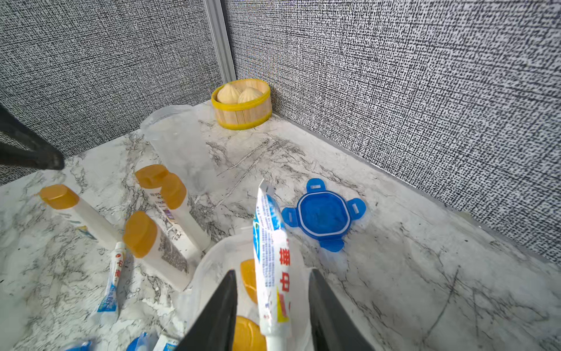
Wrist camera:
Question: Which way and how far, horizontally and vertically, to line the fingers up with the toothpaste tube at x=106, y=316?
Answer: left: 206 millimetres; down: 169 millimetres

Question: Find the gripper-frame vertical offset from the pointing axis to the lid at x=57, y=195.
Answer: down: 45 millimetres

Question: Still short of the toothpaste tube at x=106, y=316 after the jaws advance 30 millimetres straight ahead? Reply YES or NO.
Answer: YES

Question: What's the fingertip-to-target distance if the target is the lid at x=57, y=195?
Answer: 302 millimetres

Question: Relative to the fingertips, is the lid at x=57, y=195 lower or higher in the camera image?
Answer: higher

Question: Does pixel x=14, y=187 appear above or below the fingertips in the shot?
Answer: above

